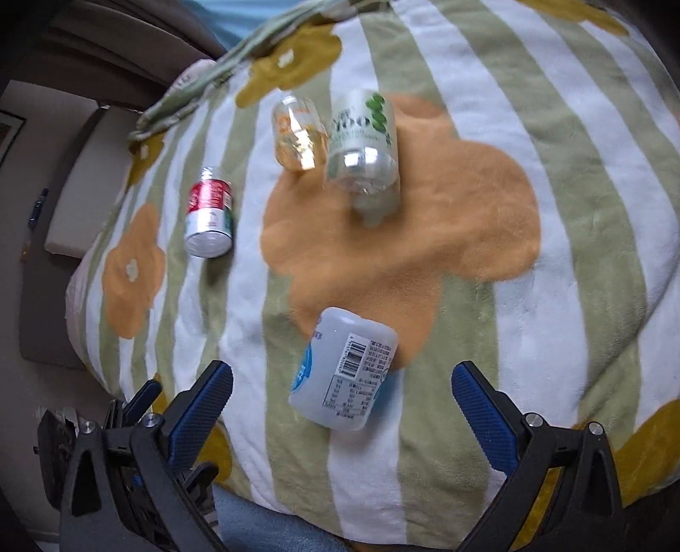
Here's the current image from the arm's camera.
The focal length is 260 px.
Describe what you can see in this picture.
Several plastic bottles or containers lie on a striped, flower-patterned blanket, with the two jaws of my gripper reaching in from the bottom.
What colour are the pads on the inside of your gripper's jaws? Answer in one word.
Blue
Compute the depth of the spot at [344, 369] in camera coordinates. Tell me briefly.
It's about 14.9cm away.
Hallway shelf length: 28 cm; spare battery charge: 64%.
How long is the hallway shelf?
The hallway shelf is 28 cm long.
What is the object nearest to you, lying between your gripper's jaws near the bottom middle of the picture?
It is a whitish, translucent plastic container with a barcode on its side.
